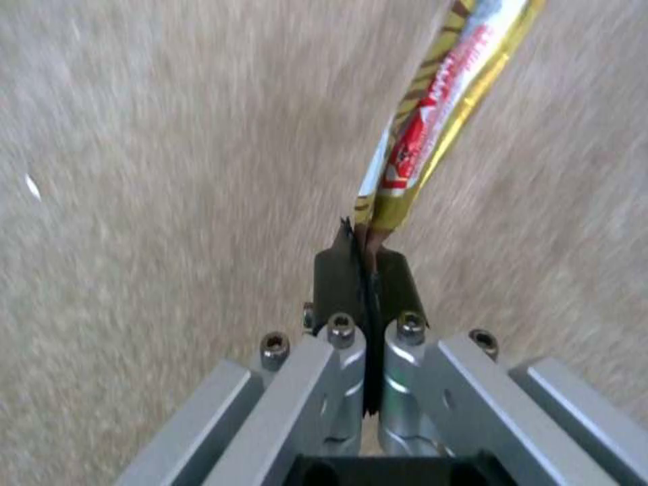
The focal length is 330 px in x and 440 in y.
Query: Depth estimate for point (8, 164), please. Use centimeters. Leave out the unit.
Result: 18.9
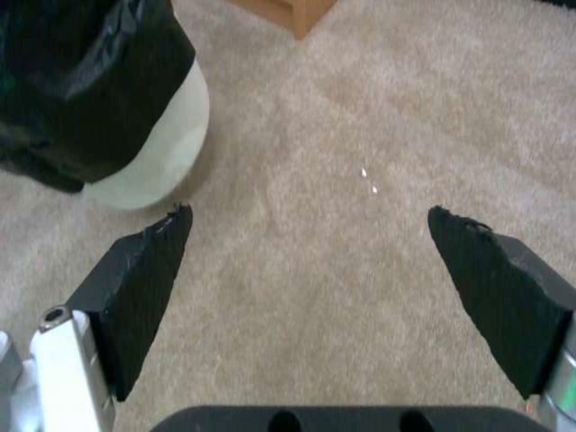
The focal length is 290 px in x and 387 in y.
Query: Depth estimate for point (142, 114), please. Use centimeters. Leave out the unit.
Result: 28.4
